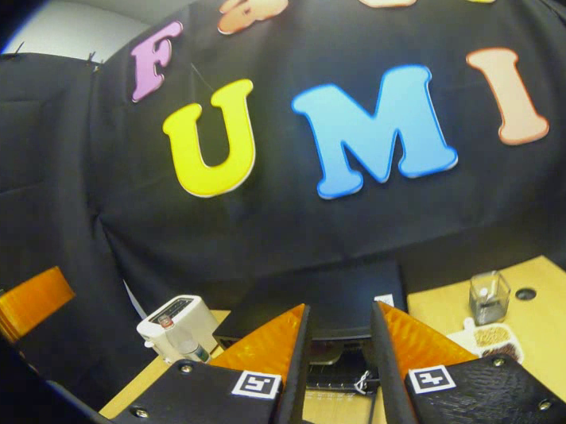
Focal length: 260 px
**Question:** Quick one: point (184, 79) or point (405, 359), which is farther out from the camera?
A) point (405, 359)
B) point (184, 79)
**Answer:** B

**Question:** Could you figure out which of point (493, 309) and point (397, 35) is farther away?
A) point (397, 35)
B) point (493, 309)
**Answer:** A

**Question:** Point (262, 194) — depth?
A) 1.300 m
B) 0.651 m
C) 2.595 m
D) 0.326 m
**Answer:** B

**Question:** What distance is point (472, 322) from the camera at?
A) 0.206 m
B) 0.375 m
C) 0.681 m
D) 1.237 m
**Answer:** B

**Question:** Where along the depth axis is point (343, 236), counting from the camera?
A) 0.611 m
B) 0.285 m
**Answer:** A

